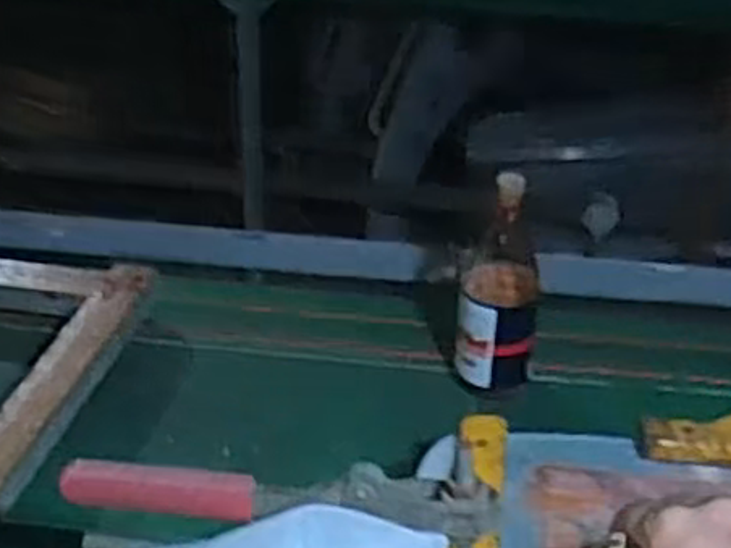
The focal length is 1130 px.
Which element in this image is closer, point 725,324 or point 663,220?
point 725,324

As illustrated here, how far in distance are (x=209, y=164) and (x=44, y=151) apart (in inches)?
14.09

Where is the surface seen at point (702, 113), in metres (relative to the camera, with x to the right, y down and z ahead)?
(0.673, -0.319, 2.241)

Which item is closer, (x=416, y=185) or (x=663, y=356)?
(x=663, y=356)

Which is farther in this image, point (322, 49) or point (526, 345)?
point (322, 49)

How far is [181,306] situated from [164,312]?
0.74 inches

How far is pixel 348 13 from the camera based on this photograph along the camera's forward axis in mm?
2457

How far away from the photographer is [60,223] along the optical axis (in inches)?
45.43

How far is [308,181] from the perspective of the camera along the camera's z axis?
2.46 meters

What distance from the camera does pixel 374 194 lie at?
2474 millimetres

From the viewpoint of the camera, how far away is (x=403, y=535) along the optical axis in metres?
0.56

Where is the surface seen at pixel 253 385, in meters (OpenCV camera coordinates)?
(-0.092, 0.091, 0.920)

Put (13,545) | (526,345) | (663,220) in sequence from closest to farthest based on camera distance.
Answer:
(13,545)
(526,345)
(663,220)

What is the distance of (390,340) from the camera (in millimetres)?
975

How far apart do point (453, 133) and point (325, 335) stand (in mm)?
1514

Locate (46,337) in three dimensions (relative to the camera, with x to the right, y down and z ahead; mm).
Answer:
(-261, 52, 930)

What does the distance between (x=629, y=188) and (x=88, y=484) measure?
1.91m

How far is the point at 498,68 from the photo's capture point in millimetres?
2396

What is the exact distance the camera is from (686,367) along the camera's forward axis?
953 mm

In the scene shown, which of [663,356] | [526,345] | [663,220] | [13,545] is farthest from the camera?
[663,220]

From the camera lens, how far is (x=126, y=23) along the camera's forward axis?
96.48 inches

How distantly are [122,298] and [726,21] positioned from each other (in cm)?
162.2

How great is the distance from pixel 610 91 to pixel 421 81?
1.318 feet
